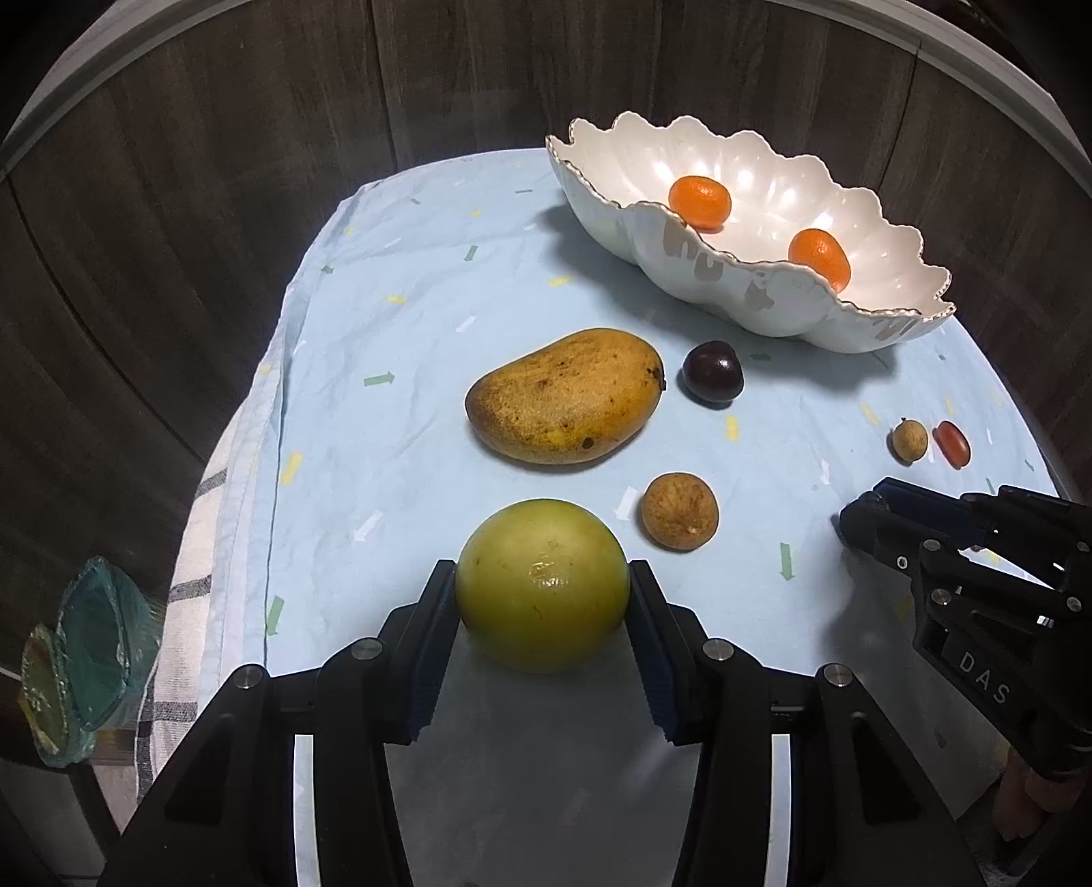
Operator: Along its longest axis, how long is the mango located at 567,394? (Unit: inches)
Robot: 2.9
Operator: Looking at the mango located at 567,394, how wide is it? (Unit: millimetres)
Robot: 46
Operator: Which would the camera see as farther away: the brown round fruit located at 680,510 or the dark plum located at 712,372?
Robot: dark plum
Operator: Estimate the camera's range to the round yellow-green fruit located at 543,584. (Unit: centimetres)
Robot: 8.9
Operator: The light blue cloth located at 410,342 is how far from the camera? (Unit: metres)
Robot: 0.193
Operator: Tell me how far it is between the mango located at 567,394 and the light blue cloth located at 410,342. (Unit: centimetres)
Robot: 9.8
